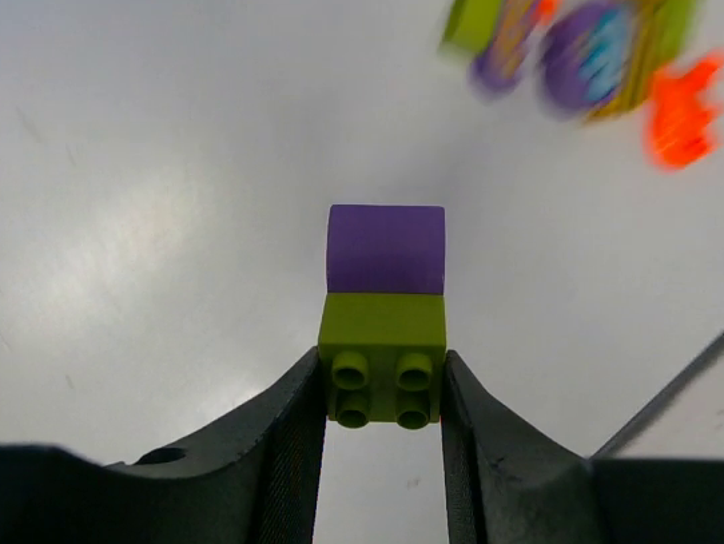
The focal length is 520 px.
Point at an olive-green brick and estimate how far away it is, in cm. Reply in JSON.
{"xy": [384, 358], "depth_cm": 12.8}
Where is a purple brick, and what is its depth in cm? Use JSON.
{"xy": [386, 250], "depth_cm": 13.9}
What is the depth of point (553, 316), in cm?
33.4
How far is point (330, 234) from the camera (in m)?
0.140
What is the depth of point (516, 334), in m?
0.330
